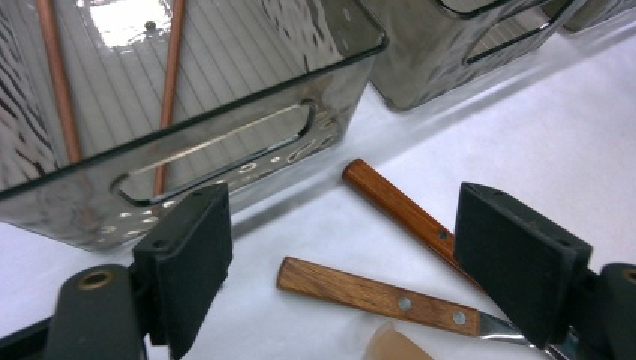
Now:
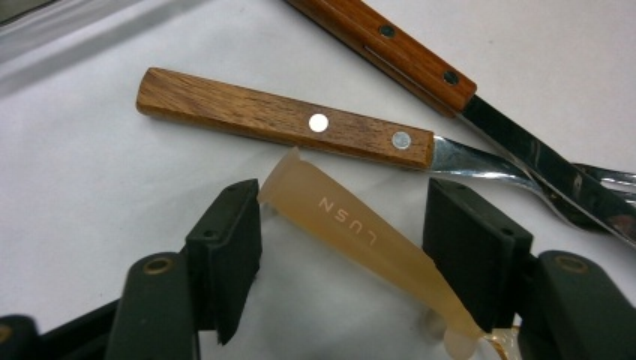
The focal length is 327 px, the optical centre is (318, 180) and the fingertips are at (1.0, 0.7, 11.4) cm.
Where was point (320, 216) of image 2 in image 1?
out of view
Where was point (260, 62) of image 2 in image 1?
[354, 246]
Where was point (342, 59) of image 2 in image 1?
[408, 245]
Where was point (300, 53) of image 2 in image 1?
[380, 240]
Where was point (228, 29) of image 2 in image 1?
[330, 220]
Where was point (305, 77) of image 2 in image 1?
[385, 259]
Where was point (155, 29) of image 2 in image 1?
[279, 219]
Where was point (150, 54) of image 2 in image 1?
[277, 239]
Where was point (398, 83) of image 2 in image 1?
[448, 266]
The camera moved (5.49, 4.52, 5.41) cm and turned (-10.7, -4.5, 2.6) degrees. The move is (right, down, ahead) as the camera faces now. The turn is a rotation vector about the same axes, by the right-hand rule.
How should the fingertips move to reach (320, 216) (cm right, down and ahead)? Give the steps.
Match in image 1: out of view, so can't triangulate
Depth ≈ 9.2 cm
Right of the camera = (x - centre x) * depth / focal length = (320 - 318) * 9.2 / 327 = 0.1 cm
Down from the camera = (y - centre y) * depth / focal length = (216 - 180) * 9.2 / 327 = 1.0 cm
From the fingertips = (right, down, depth) - fingertips = (0.1, 1.0, 9.2) - (1.0, 0.7, 11.4) = (-0.9, 0.3, -2.2) cm
Would closing now pinch that exact spot? yes
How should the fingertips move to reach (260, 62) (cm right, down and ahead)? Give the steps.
Match in image 1: (354, 246)
Lens distortion: small
Without the rotation = (354, 246) rotated by (10.7, 4.5, -2.6) degrees = (381, 182)
Disparity in x = 381 - 260 = 121 px
Pixels from centre = 381 - 318 = 63 px
Depth = (focal length * move right - pixels from centre * move ahead) / disparity = (327 * 5.49 - 63 * 5.41) / 121 = (1795.23 - 340.83) / 121 = 1454.4 / 121 = 12.0 cm
Right of the camera = (x - centre x) * depth / focal length = (260 - 318) * 12.0 / 327 = -2.1 cm
Down from the camera = (y - centre y) * depth / focal length = (62 - 180) * 12.0 / 327 = -4.3 cm
From the fingertips = (right, down, depth) - fingertips = (-2.1, -4.3, 12.0) - (1.0, 0.7, 11.4) = (-3.1, -5.0, 0.6) cm
Would closing now pinch that exact spot? no
